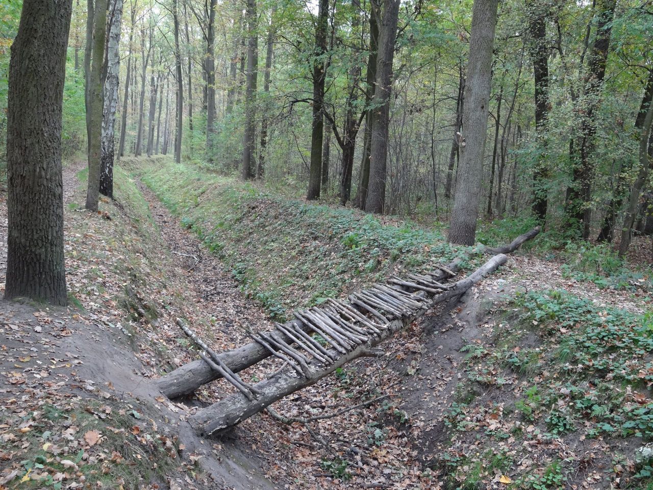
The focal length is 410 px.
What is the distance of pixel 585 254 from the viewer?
1017cm

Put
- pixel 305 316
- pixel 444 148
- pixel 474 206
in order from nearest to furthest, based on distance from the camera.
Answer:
pixel 305 316
pixel 474 206
pixel 444 148

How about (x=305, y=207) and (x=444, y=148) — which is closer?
(x=305, y=207)

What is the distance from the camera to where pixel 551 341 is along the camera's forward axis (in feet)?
19.5

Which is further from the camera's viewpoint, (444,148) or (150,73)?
(150,73)

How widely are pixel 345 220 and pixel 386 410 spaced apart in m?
6.31

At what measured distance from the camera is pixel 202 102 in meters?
39.1

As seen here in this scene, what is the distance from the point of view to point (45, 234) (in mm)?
5352

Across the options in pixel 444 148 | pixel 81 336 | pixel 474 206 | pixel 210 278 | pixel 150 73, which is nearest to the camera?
pixel 81 336

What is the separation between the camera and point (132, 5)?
3362cm

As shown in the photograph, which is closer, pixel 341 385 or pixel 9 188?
pixel 9 188

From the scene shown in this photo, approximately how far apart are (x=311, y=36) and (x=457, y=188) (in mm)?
9182

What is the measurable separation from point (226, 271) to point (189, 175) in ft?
53.1

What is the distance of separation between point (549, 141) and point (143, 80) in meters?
40.5

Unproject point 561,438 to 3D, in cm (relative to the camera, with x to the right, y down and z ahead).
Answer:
(278, 228, 484)

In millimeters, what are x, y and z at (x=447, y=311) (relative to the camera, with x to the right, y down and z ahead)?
(2284, 1246, 7730)

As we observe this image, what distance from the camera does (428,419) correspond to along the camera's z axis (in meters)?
6.19

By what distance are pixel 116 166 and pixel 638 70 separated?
30652mm

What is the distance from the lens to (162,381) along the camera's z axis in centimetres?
541

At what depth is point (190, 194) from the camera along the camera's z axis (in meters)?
22.8

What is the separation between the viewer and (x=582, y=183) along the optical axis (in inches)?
489

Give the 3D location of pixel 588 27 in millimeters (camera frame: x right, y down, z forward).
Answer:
(8041, -6678, 12586)

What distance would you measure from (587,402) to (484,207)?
17.3 m
